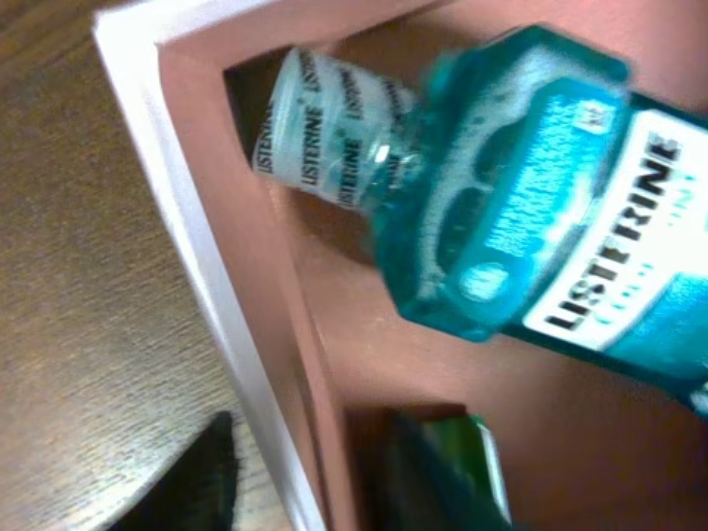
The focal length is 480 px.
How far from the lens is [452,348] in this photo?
0.512 ft

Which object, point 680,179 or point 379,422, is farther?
point 379,422

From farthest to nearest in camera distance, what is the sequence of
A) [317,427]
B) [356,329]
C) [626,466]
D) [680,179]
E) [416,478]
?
[626,466] → [356,329] → [317,427] → [680,179] → [416,478]

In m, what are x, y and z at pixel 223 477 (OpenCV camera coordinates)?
(-0.021, 0.035, 0.077)

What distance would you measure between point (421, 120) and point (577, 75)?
1.09 inches

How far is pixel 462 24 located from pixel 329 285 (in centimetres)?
8.0

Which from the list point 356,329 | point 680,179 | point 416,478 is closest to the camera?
point 416,478

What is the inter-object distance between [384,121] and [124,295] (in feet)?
0.331

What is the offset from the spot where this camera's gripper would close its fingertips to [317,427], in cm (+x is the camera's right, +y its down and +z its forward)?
(-0.1, 0.9, 3.1)

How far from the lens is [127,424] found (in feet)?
0.535

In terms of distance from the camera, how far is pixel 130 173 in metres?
0.136

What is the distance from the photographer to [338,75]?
10.1cm

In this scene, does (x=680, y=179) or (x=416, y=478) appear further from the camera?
(x=680, y=179)

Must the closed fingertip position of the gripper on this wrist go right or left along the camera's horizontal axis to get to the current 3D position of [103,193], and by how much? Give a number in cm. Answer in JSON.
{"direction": "left", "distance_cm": 6.6}

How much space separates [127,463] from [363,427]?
0.289 ft

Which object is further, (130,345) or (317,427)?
(130,345)

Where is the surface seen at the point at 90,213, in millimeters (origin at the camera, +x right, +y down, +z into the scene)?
(-80, -16, 138)

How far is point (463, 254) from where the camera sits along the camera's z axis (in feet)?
0.298

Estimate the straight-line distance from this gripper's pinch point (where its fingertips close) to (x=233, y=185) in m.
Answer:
0.056

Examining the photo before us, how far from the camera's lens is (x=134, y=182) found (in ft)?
0.449

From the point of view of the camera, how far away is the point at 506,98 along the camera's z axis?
8.5 cm

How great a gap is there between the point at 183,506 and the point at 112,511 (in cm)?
15.1

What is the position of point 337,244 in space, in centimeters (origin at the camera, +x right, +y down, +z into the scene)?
(-0.5, -0.6, 14.2)

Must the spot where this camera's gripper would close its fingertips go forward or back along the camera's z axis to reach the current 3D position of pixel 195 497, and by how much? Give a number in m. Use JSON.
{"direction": "back", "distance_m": 0.033}

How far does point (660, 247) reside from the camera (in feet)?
0.303

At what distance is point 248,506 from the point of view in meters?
0.180

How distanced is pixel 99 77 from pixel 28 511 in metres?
0.163
